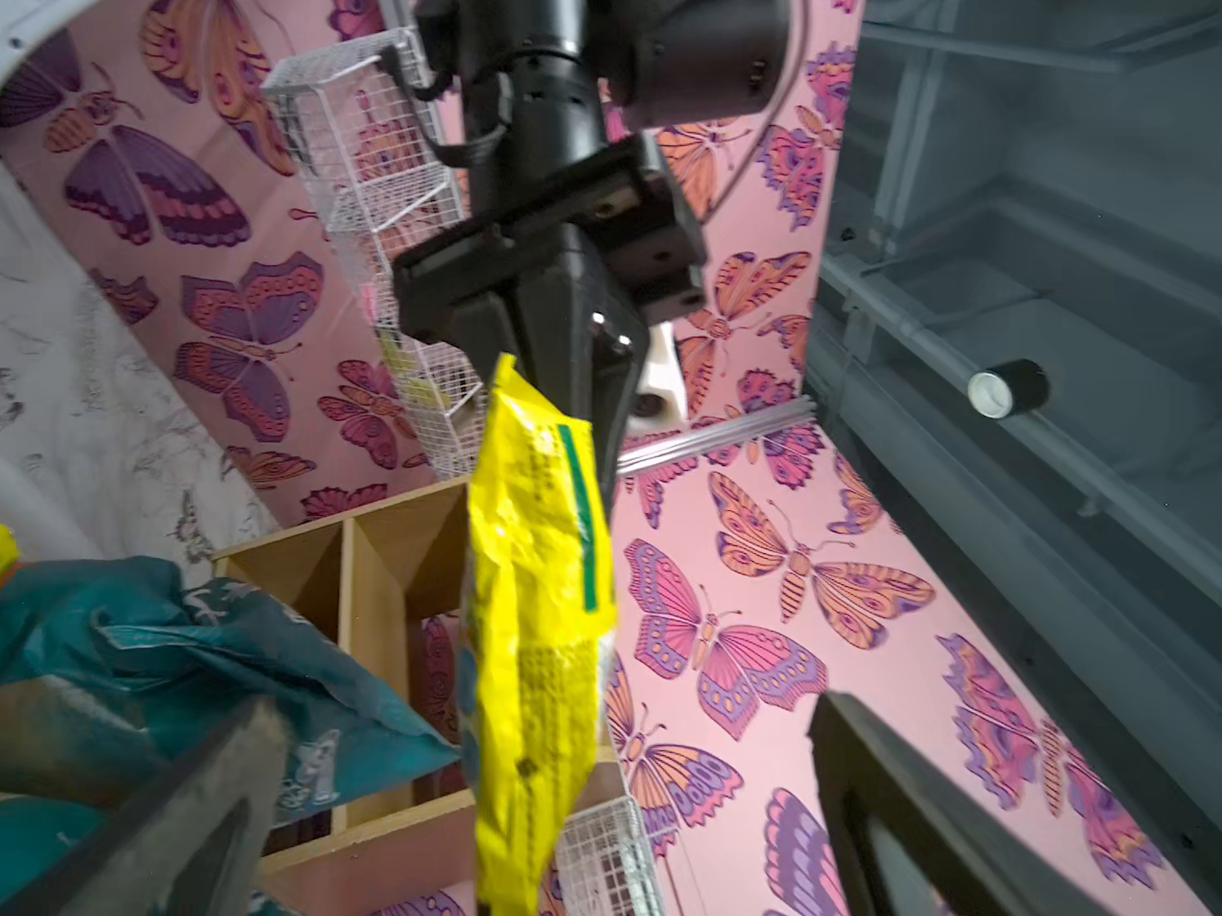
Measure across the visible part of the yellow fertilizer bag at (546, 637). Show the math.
Physical size ≈ 3.8 cm
Endpoints: (462, 633), (612, 641)
Apparent size = √((612 - 462)² + (641 - 633)²) = 150 px
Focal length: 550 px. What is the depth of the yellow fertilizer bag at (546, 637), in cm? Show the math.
Distance from the camera = focal length × physical size / apparent size = 550 × 3.8 / 150 = 13.9 cm
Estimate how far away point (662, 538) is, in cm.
94.3
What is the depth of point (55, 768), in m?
0.230
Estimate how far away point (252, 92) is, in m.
0.569
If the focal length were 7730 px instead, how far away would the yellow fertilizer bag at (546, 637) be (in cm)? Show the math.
Distance from the camera = focal length × physical size / apparent size = 7730 × 3.8 / 150 = 195.8 cm
